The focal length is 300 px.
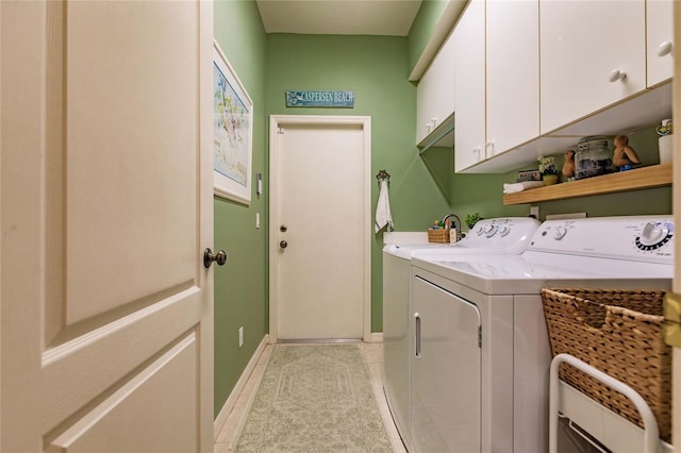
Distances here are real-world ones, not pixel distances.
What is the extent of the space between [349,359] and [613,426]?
1.99 m

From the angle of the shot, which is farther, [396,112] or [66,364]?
[396,112]

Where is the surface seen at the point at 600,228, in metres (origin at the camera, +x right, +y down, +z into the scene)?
(0.96, 0.01, 1.11)

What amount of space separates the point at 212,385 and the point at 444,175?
2.51 meters

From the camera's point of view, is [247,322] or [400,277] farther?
[247,322]

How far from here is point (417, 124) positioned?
280cm

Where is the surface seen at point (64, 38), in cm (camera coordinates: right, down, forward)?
(-41, -28, 44)

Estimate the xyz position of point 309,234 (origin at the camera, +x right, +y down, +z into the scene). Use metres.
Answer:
(-0.30, 0.08, 2.85)

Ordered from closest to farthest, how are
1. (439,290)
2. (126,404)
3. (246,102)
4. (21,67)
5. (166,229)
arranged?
(21,67) → (126,404) → (166,229) → (439,290) → (246,102)

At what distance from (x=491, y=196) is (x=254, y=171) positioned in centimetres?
178

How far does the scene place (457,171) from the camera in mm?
1952

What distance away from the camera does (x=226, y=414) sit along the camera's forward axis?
1.63 metres

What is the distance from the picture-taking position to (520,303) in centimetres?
74

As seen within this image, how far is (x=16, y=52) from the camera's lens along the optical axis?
374mm

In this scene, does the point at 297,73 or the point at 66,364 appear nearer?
the point at 66,364

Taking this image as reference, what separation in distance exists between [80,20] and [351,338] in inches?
109

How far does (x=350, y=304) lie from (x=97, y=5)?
8.68 ft

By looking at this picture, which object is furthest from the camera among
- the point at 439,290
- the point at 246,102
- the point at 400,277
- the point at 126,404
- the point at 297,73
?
the point at 297,73

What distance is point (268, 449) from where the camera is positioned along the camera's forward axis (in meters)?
1.43

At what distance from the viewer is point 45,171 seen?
0.42 metres

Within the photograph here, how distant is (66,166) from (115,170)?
0.10 m

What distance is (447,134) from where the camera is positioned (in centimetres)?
234

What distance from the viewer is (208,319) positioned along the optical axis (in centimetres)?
97
